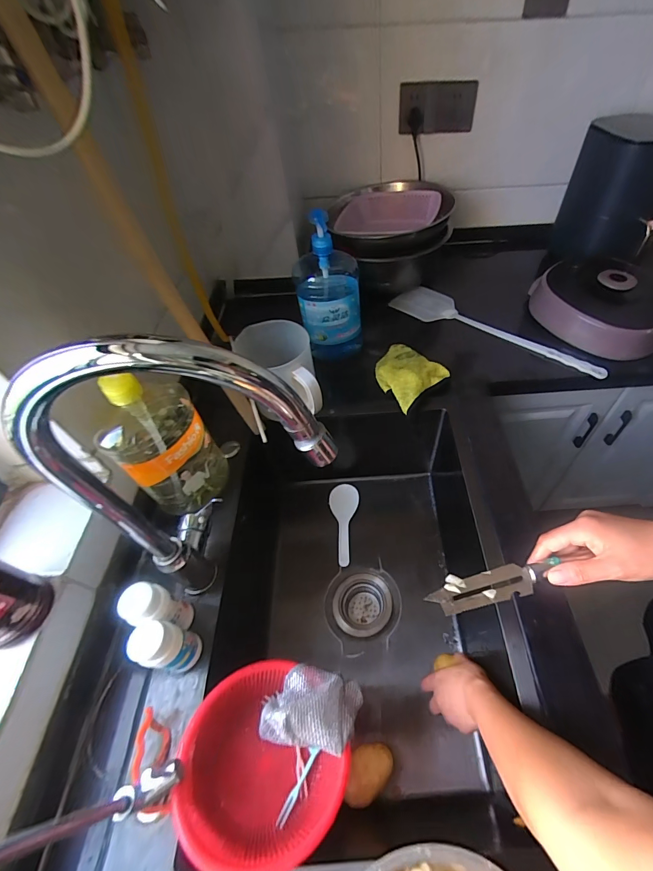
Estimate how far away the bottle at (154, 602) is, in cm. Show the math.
Edge pixels: (116, 606), (194, 611)
Physical size ≈ 9.1 cm
Size in pixels = √((194 − 116)² + (611 − 606)²) = 78 px
Focal length ≈ 370 px
Depth = focal length × physical size ÷ size in pixels = 370 × 9.1 ÷ 78 = 43.2 cm
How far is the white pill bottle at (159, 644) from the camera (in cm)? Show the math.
Edge pixels: (126, 640), (202, 652)
Physical size ≈ 8.6 cm
Size in pixels = √((202 − 126)² + (652 − 640)²) = 77 px
Depth = focal length × physical size ÷ size in pixels = 370 × 8.6 ÷ 77 = 41.3 cm
